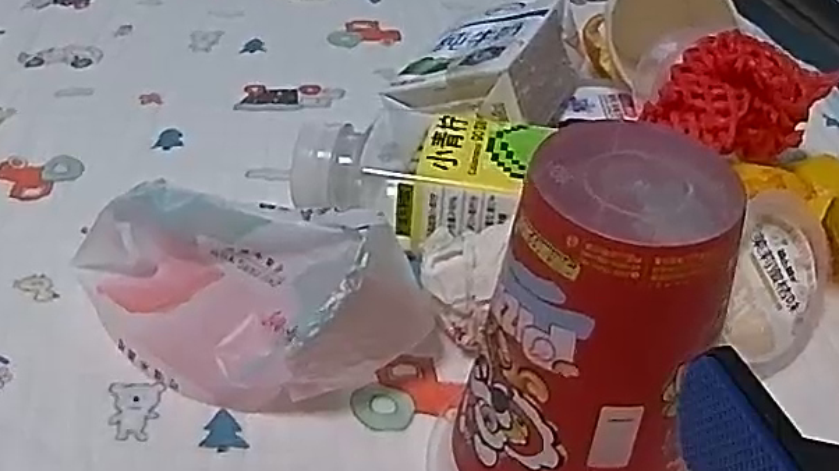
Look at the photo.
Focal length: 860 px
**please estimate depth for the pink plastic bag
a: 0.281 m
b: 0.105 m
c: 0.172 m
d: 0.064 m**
a: 0.281 m

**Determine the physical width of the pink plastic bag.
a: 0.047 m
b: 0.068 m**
b: 0.068 m

